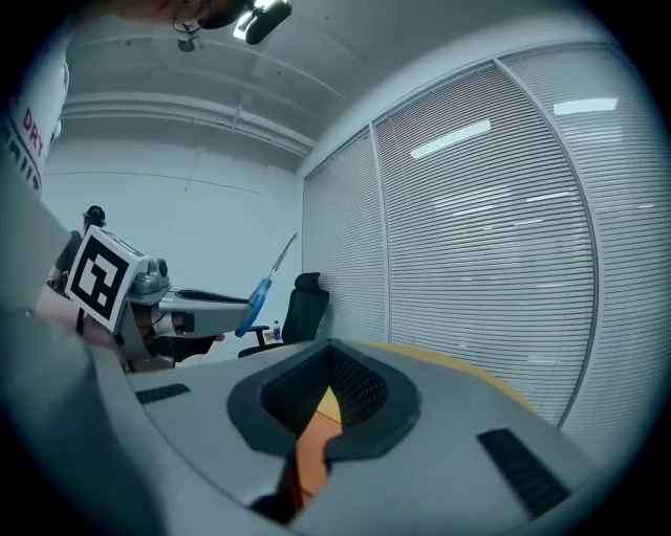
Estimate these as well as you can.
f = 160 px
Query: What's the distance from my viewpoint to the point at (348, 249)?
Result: 126.7 centimetres.
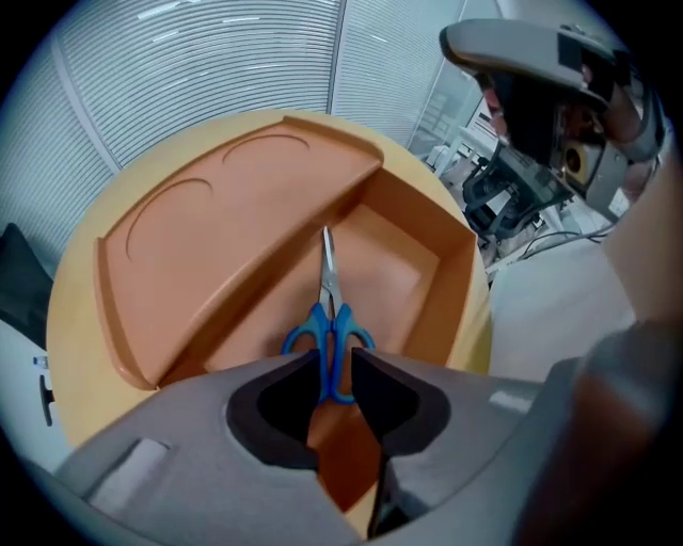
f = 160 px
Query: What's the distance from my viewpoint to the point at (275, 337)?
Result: 11.2 centimetres.
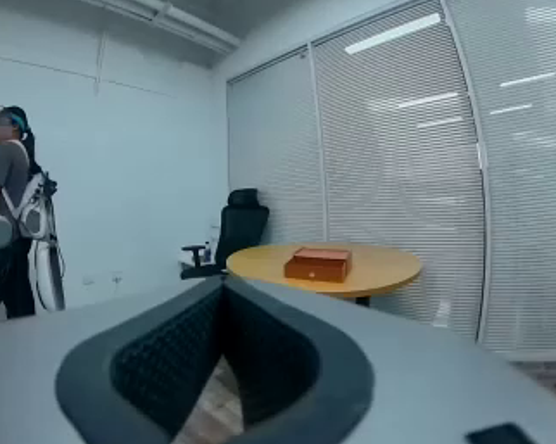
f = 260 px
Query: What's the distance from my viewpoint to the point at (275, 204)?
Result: 239.1 centimetres.
